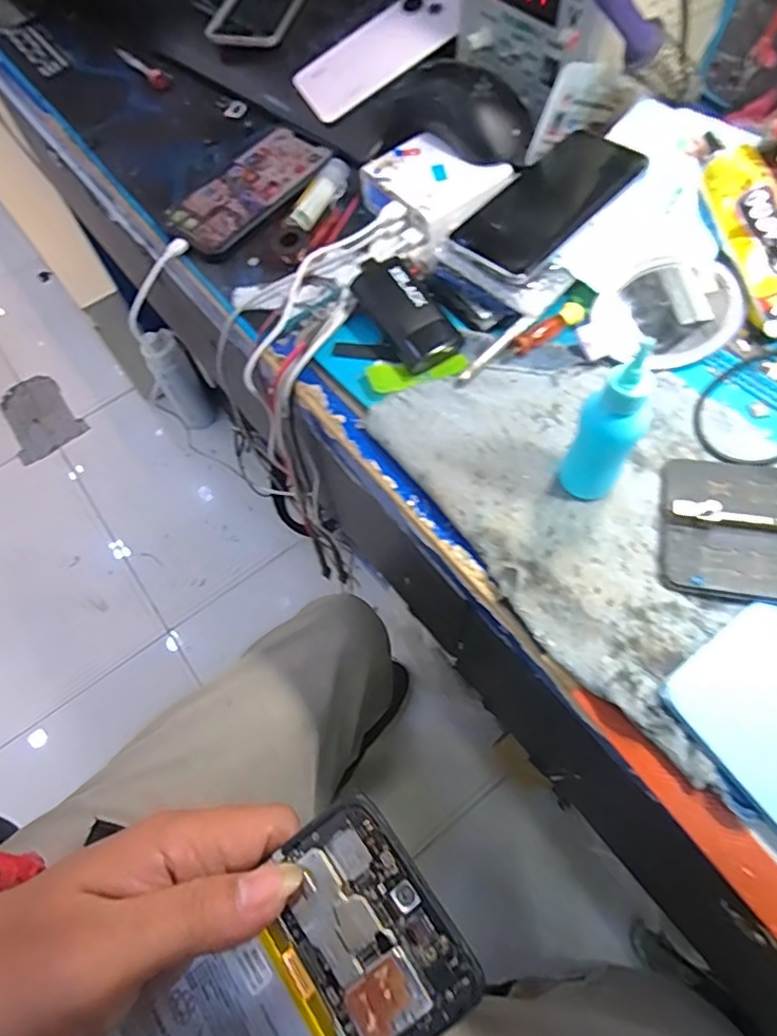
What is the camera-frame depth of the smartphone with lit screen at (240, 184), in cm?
52.0
